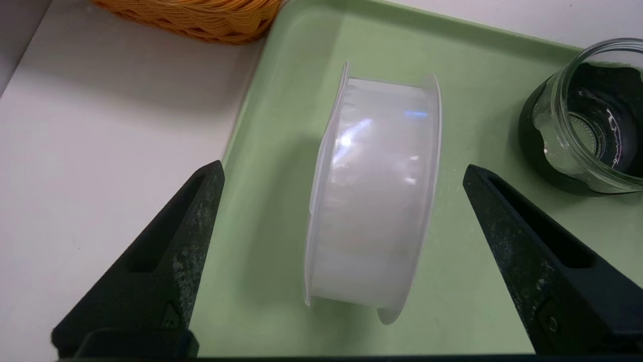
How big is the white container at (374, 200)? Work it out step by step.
True span: about 8.2 cm
Edge pixels: (353, 303), (392, 83)
Span in the image = sqrt((392 - 353)^2 + (303 - 83)^2) = 223 px
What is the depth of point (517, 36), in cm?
20.9
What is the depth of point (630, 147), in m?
0.18
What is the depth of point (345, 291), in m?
0.11
